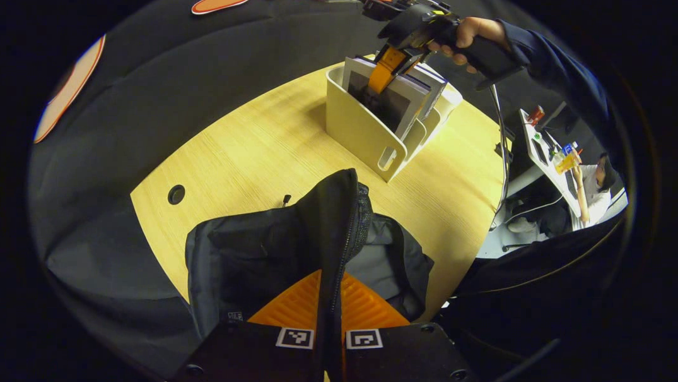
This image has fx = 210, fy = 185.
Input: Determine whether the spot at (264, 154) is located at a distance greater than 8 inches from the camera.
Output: yes
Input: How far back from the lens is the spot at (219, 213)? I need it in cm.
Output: 37.6 centimetres
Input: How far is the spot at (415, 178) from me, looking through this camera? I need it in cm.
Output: 47.3 centimetres
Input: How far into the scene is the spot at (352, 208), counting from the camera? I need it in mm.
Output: 144 millimetres
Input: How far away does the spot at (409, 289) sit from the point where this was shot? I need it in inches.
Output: 12.8 inches
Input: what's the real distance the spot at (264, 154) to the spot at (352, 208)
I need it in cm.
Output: 37.6 centimetres
